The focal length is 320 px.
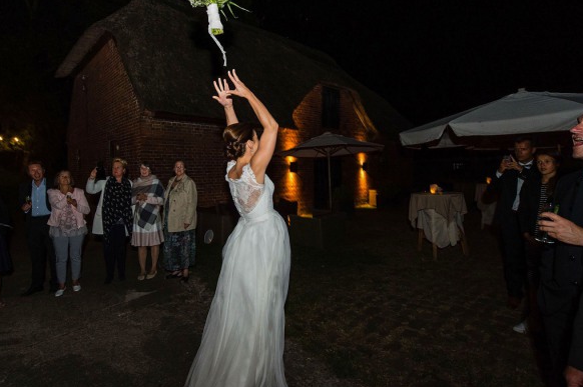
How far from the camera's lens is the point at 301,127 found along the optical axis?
13105mm

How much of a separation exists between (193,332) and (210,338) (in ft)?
5.16

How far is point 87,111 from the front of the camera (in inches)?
472

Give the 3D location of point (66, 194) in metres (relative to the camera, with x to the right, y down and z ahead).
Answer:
(-3.50, 0.01, 4.67)

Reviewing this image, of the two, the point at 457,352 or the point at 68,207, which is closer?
the point at 457,352

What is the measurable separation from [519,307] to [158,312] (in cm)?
497

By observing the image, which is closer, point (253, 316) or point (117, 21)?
point (253, 316)

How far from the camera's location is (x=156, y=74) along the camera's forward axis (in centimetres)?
889

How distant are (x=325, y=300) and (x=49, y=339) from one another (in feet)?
11.9

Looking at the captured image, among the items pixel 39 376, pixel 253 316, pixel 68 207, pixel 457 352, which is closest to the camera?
pixel 253 316

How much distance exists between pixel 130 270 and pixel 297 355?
4.18 m

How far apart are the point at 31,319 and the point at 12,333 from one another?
36cm

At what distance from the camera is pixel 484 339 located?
4.02 meters

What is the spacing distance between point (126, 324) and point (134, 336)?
38 centimetres

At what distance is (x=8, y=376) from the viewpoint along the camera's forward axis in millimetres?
3038

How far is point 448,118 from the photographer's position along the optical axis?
5.90m

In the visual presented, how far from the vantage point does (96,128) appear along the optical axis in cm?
1135

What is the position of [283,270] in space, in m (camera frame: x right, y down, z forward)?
(-0.08, 0.62, 2.67)

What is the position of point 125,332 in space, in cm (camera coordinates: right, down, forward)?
(-210, 174, 395)

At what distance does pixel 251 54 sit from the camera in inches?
503

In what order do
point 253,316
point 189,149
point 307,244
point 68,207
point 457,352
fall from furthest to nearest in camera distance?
point 189,149 > point 307,244 > point 68,207 > point 457,352 > point 253,316

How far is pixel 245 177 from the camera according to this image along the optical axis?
8.25ft

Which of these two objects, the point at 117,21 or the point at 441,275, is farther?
the point at 117,21
